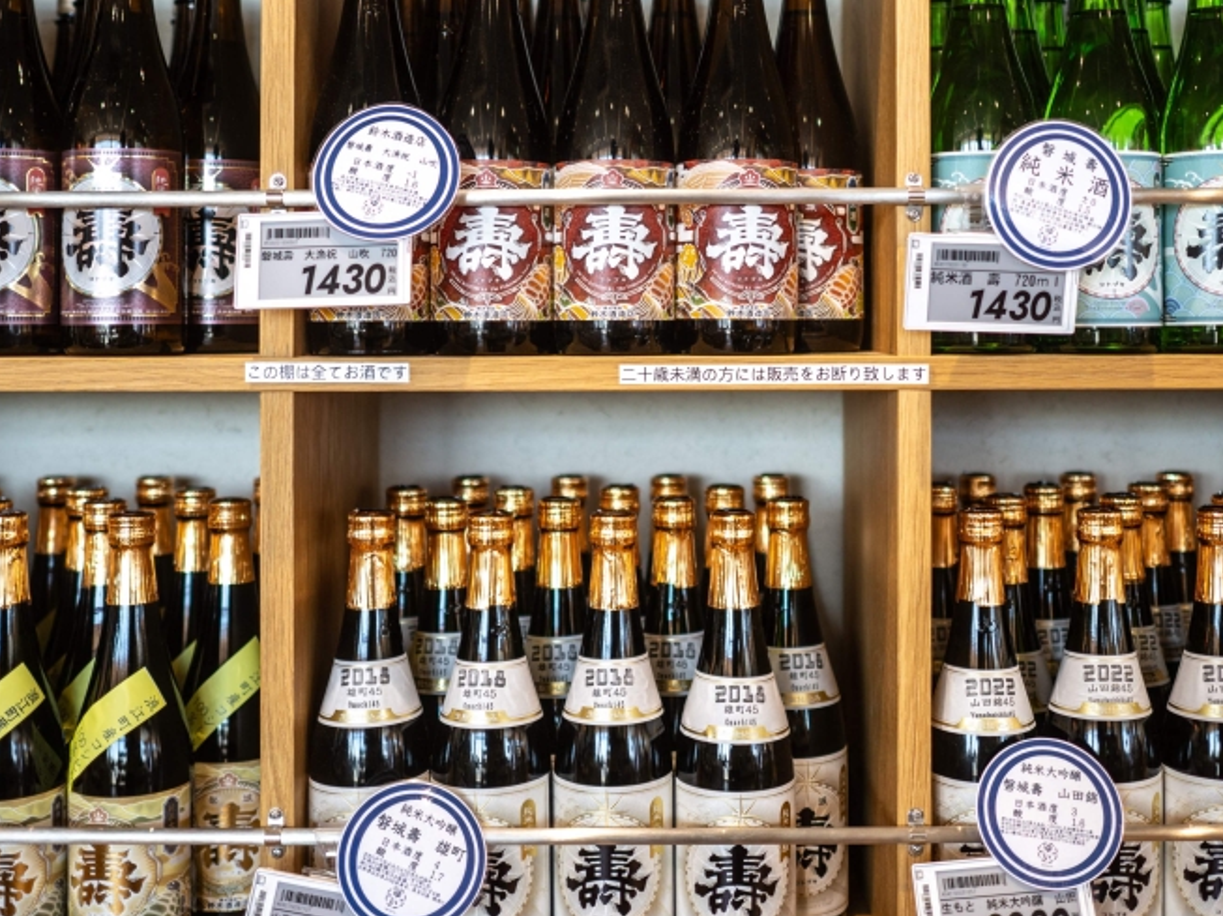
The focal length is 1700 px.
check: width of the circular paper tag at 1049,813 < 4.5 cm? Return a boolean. False
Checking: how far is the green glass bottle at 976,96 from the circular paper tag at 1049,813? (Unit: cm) Approximately 50.5 cm.
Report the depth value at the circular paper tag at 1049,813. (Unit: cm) Its depth is about 98.8 cm.
